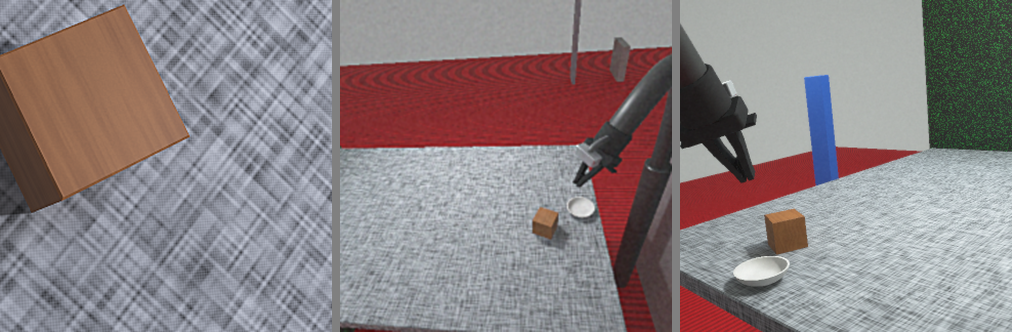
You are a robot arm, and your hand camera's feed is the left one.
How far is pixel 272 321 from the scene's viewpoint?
0.986 ft

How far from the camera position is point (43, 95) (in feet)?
0.69

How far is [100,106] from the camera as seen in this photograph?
22.0cm

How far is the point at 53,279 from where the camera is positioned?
0.26m

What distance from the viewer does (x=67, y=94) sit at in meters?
0.22
